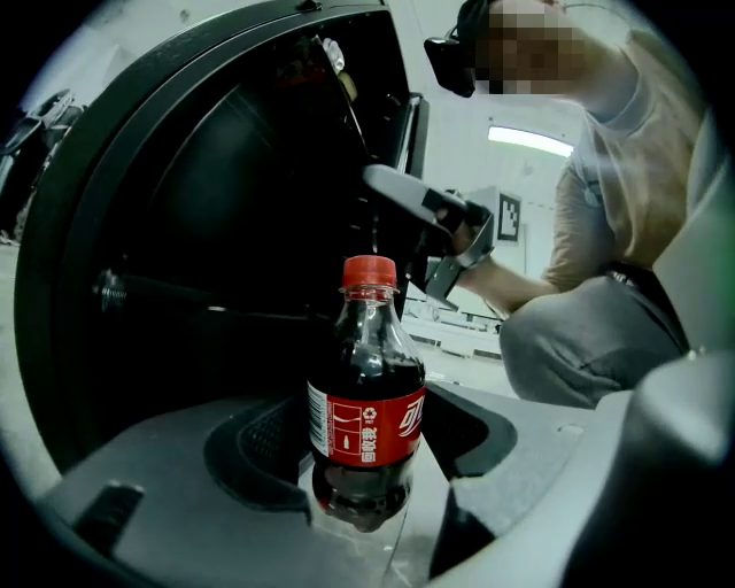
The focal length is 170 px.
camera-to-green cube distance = no green cube in this image
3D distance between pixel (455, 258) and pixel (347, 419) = 18.8 centimetres
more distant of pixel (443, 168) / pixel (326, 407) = pixel (443, 168)
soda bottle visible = Y
